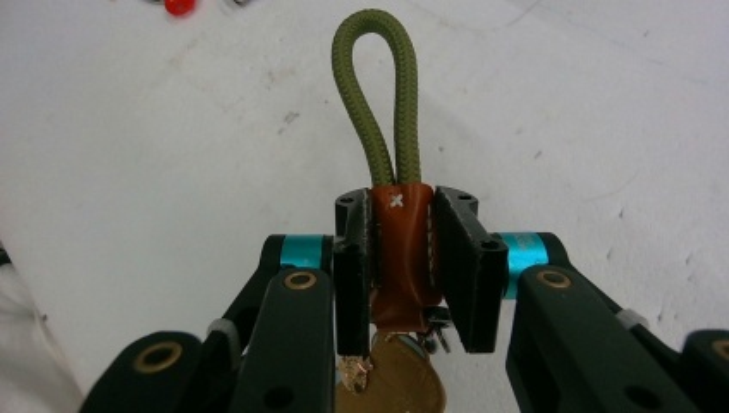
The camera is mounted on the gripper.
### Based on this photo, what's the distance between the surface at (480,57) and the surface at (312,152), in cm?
10 cm

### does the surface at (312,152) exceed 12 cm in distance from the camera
Yes

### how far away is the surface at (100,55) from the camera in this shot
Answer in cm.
25 cm

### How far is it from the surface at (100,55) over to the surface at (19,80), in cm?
6 cm

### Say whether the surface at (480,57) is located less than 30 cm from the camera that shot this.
Yes

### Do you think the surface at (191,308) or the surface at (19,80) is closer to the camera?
The surface at (191,308)

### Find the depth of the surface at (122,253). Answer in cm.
19 cm

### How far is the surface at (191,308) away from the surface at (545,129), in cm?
19 cm

